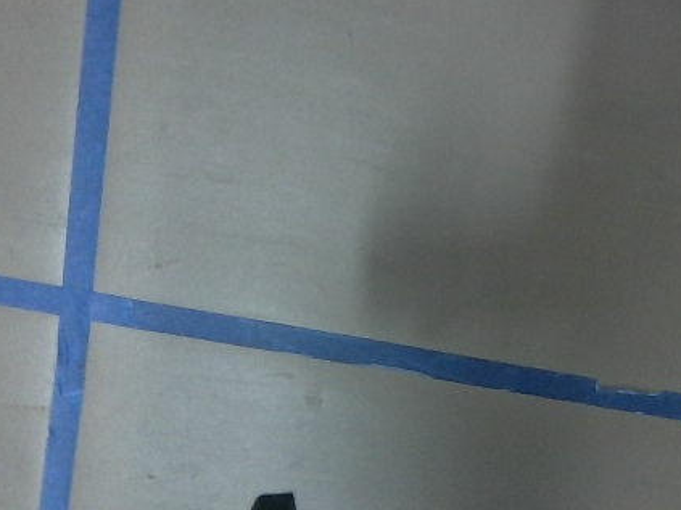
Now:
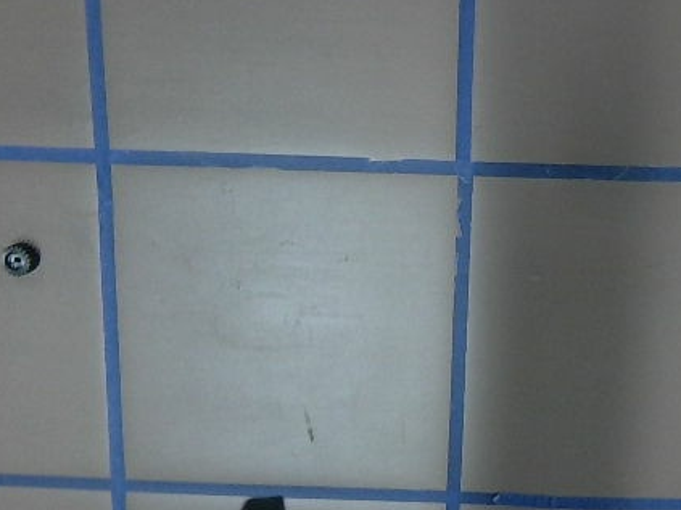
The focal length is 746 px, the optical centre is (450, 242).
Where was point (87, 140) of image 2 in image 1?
[48, 269]
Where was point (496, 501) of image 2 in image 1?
out of view
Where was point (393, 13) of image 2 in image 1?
out of view
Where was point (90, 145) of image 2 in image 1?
[59, 282]
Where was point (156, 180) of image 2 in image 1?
[177, 364]
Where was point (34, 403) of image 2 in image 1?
out of view
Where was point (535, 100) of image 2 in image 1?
out of view
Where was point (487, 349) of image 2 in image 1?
out of view
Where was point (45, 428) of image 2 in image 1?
out of view
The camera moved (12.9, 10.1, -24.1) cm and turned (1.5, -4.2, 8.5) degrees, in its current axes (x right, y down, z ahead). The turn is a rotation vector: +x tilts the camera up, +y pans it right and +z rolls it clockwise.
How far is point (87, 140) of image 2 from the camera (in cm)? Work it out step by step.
In image 1: (48, 269)
Lens distortion: small
With the camera's turn undone = (48, 269) rotated by (-1.5, 4.2, -8.5) degrees = (124, 340)
Disparity in y = 340 - 140 = 200 px
Pixels from centre = 340 - 242 = 98 px
Depth = (focal length * move down - pixels from centre * move ahead) / disparity = (746 * 10.1 - 98 * (-24.1)) / 200 = (7534.6 - (-2361.8)) / 200 = 9896.4 / 200 = 49.5 cm
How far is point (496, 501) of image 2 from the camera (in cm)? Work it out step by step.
In image 1: out of view, so can't triangulate
Depth ≈ 53.8 cm
